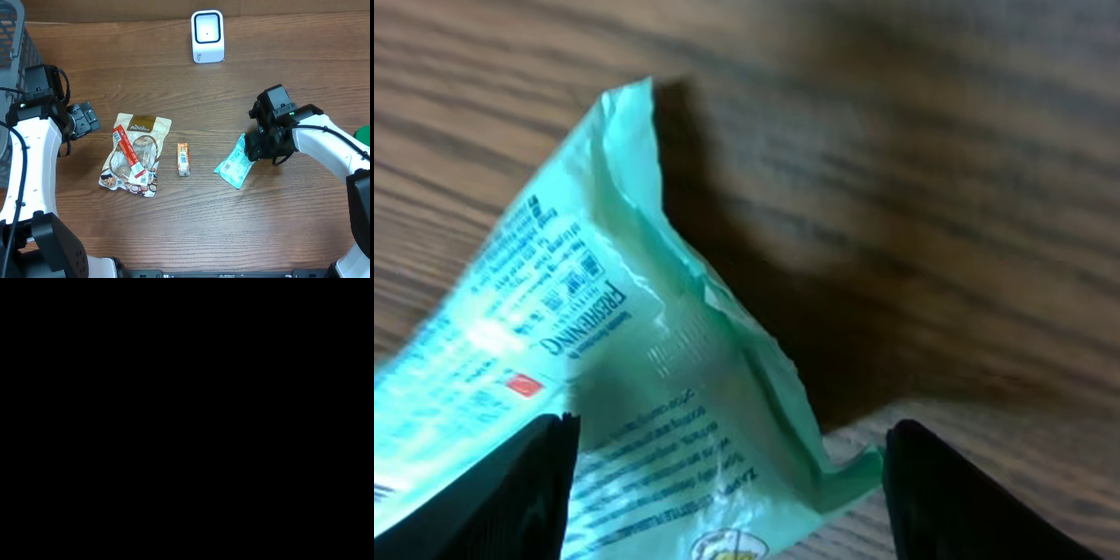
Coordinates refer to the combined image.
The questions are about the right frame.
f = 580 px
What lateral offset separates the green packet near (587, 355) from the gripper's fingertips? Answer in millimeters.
left 25

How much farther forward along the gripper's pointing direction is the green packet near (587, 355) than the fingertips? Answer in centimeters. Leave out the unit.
0.9

